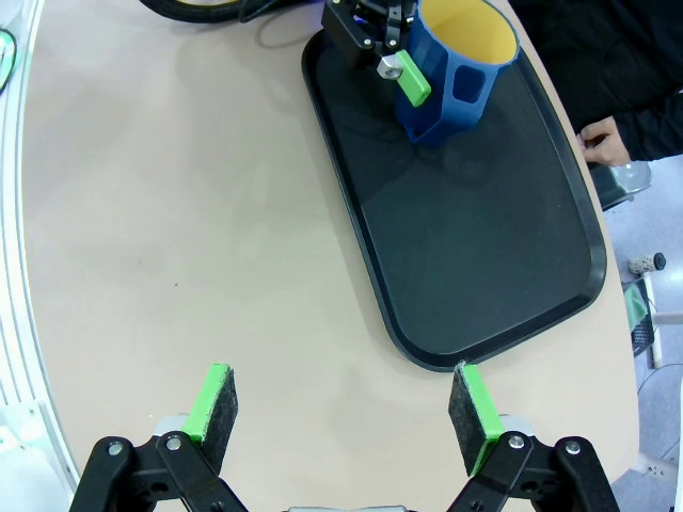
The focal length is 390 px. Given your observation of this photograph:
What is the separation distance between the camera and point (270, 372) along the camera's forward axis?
0.985 ft

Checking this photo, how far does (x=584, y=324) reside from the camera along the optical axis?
0.356 metres

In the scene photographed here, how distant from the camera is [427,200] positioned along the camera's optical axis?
0.337 m

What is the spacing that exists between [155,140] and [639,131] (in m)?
0.608

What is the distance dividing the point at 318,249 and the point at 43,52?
396 millimetres

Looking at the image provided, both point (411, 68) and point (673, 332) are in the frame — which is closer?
point (411, 68)

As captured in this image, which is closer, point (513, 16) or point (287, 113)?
point (287, 113)

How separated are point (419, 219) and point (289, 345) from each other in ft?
0.508

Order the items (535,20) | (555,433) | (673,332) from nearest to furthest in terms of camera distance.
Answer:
1. (555,433)
2. (535,20)
3. (673,332)

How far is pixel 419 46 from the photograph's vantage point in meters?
0.234

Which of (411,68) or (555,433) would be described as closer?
(411,68)

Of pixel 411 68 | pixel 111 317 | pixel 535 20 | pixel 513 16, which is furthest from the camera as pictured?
pixel 535 20

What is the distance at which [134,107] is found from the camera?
0.306m

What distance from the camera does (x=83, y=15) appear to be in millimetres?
305

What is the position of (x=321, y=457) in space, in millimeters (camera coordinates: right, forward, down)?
(-18, 298, 161)

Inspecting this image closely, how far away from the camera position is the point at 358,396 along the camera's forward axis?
0.309 metres

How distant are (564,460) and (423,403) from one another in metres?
0.249

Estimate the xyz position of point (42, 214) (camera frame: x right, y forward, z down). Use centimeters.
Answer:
(-27.9, 27.9, -4.7)

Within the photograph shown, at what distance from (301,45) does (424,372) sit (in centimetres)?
33.2

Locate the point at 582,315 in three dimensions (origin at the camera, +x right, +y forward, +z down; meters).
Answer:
(0.256, 0.357, 0.053)

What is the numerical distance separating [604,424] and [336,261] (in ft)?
1.188

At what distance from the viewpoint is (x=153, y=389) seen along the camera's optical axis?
0.282m

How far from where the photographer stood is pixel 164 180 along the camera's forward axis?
304 mm
